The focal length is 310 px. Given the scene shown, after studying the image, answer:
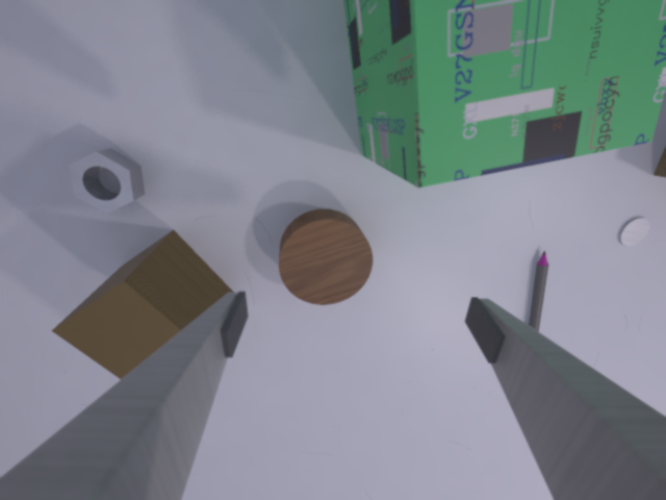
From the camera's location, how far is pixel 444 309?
223 millimetres

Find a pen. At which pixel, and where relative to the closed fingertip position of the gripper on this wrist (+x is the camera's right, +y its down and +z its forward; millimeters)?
[538, 292], offset (138, 11, 114)

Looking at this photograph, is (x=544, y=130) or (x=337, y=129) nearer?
(x=544, y=130)

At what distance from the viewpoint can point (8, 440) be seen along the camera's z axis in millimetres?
217

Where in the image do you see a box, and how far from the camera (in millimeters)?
[502,81], 86 millimeters

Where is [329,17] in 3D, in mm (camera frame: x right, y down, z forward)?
(-2, -108, 143)

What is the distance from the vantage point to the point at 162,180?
162 mm

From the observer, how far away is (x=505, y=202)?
195 mm

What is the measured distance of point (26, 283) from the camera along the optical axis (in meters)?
0.17

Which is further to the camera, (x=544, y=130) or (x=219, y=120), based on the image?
(x=219, y=120)

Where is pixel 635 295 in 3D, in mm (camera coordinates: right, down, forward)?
(238, 36, 243)

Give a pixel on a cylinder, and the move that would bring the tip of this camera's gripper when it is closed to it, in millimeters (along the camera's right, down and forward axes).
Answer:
(324, 257), offset (-13, -15, 64)

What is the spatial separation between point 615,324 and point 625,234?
8.6cm

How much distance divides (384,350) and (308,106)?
17.3cm

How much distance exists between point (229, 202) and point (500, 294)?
196 millimetres

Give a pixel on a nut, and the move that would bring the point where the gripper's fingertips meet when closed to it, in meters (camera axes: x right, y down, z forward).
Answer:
(94, 186), offset (-0.127, -0.051, 0.046)

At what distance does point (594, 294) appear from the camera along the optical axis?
0.776 feet

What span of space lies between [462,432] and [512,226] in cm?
20.2

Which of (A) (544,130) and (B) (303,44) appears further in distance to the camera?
(B) (303,44)

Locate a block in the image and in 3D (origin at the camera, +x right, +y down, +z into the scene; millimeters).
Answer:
(143, 305), at (-77, 23, 126)

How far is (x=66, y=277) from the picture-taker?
176 mm

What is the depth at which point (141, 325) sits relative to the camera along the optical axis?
0.13 metres

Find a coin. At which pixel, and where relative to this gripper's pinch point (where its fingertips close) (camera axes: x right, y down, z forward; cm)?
[634,231], offset (20.2, -3.2, 10.9)
